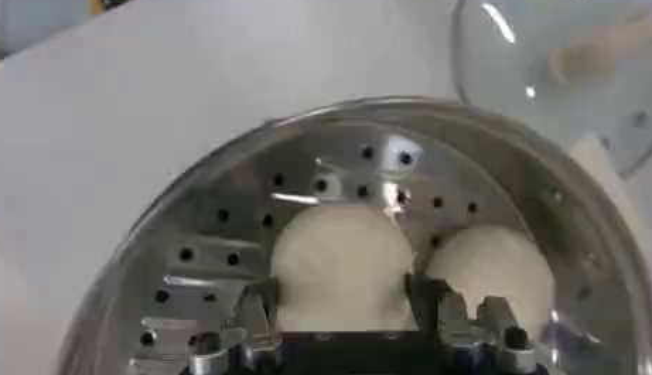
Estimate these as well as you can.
1. Assess if the surface at 235,61 is at a larger distance from the camera than the baozi at 342,259.
A) No
B) Yes
B)
2. At what distance from the camera does the surface at 354,142 appear?
A) 10.2 inches
B) 2.6 inches
C) 20.1 inches
D) 5.2 inches
A)
3. The surface at 562,244 is how far from the camera?
A) 2.2 inches
B) 4.7 inches
C) 10.3 inches
C)
4. camera to the surface at 270,237 distance pls
A) 9.9 inches
B) 2.8 inches
C) 5.3 inches
D) 18.7 inches
A)
5. Along the camera's optical axis, how much farther is the surface at 113,55 than the surface at 603,215?
A) 12.8 inches
B) 3.5 inches
C) 8.3 inches
D) 5.4 inches
D)
6. What's the distance to the surface at 383,154 from the camera position?
A) 15.7 inches
B) 10.4 inches
B)
7. Could you work out the distance between the baozi at 342,259 and the surface at 562,244?
A) 10.4 inches
B) 5.8 inches
B)
8. Estimate the distance that separates the surface at 113,55 and the surface at 235,61.
A) 3.8 inches
B) 1.9 inches
A)
